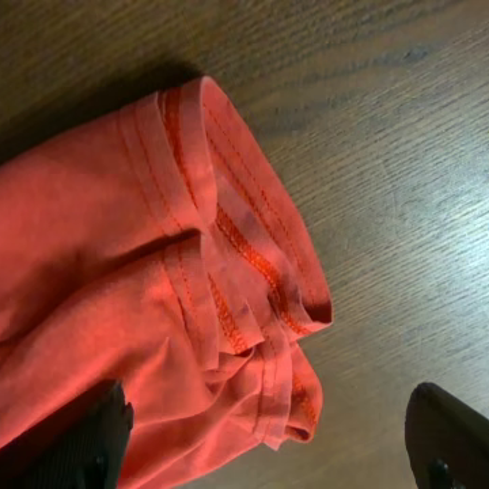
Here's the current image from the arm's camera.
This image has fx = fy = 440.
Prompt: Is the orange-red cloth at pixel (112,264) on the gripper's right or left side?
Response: Going by the photo, left.

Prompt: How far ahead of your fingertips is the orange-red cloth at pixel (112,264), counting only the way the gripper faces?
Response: That'd be 7.3 cm.

